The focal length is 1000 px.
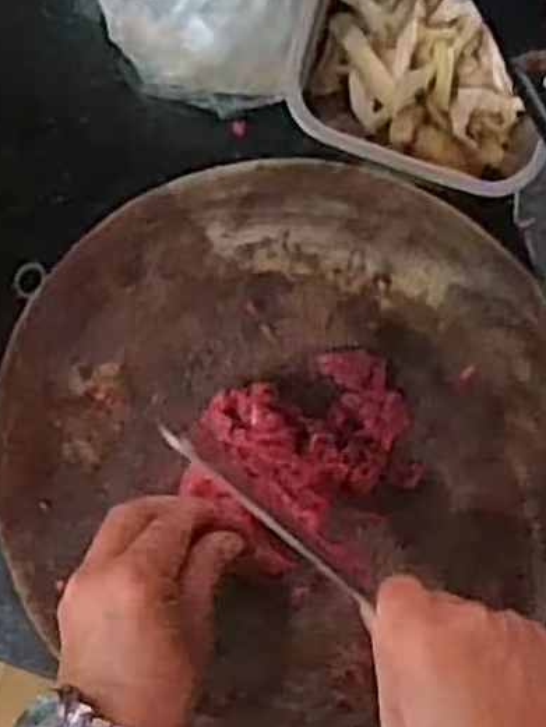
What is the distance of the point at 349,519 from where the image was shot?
555 millimetres

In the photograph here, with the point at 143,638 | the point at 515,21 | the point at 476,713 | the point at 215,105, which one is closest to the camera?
the point at 476,713

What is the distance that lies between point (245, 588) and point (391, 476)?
104 mm

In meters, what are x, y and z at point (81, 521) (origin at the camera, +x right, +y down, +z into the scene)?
(-0.107, 0.089, 0.561)

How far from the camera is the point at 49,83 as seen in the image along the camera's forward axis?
62.7 centimetres

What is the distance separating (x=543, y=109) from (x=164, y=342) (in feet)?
0.778

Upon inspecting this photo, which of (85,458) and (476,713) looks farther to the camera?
(85,458)

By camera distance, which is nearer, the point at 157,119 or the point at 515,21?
the point at 515,21

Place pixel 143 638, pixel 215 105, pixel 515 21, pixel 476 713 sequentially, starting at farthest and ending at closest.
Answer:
pixel 215 105
pixel 515 21
pixel 143 638
pixel 476 713

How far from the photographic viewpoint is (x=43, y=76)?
2.057ft

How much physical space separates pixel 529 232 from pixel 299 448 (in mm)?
199

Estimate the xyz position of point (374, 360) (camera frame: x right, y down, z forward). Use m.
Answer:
(0.058, -0.001, 0.572)

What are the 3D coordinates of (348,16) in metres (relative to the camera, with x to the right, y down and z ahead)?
(0.044, -0.196, 0.588)

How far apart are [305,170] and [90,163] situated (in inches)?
5.64

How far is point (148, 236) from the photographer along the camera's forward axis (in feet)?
1.874

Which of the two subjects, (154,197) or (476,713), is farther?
(154,197)

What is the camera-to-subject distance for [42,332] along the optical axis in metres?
0.565

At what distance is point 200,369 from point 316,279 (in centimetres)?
8.3

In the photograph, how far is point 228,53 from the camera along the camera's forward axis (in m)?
0.546

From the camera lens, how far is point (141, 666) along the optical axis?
45.1cm

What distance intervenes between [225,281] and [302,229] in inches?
2.06

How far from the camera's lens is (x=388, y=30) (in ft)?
1.929

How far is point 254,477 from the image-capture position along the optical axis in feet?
1.784
